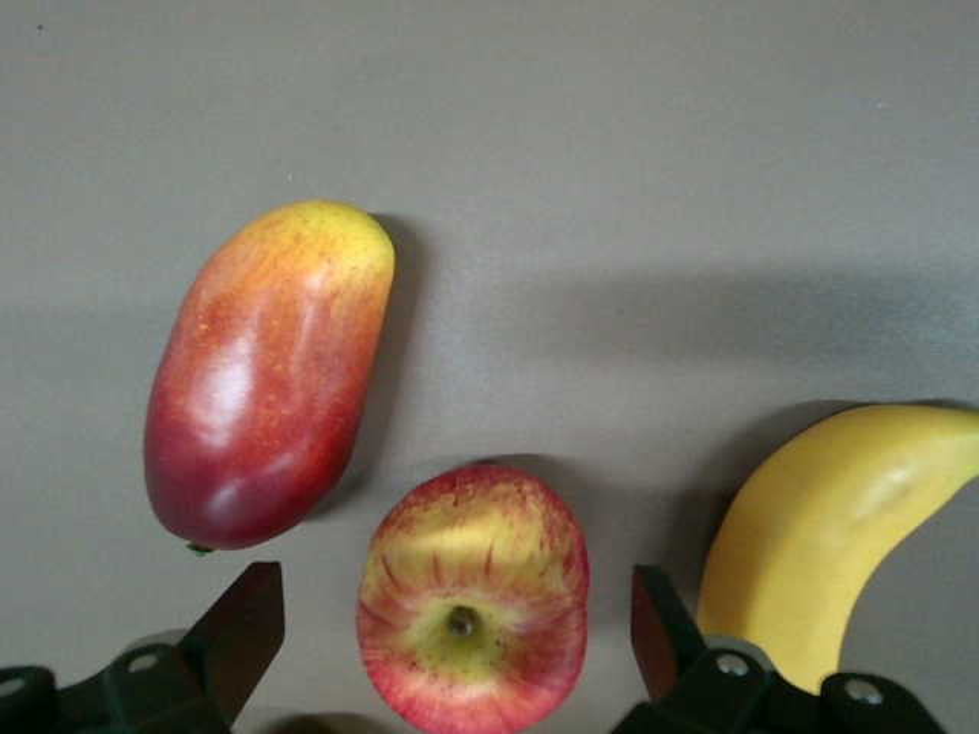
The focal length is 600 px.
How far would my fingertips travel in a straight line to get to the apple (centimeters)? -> 1.6
